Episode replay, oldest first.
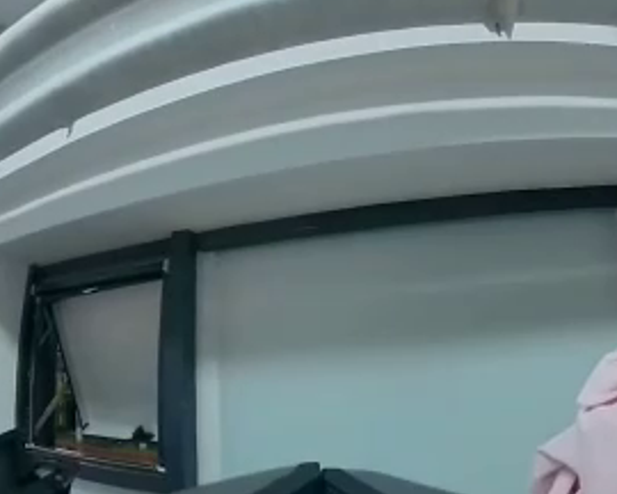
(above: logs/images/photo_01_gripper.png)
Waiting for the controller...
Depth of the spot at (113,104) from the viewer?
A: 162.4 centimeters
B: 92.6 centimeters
B
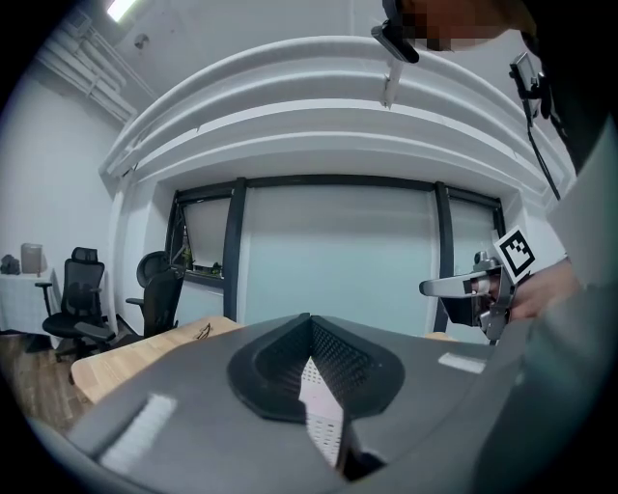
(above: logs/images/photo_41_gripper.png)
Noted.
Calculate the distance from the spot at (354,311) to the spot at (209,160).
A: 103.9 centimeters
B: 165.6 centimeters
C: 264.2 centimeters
B
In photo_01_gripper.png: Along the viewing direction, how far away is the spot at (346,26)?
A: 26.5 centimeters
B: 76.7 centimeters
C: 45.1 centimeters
B
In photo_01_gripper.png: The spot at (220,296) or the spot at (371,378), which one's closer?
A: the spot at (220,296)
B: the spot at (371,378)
B
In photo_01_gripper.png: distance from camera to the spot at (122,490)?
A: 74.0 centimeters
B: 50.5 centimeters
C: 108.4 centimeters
C
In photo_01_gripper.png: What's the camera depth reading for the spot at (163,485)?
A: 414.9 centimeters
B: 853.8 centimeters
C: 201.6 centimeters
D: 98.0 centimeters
D
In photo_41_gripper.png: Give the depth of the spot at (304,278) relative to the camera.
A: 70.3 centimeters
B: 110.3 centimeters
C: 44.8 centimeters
B
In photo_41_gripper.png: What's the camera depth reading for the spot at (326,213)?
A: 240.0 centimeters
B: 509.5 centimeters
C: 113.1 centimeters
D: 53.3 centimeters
C
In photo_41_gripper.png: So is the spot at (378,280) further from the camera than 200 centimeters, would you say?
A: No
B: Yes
A
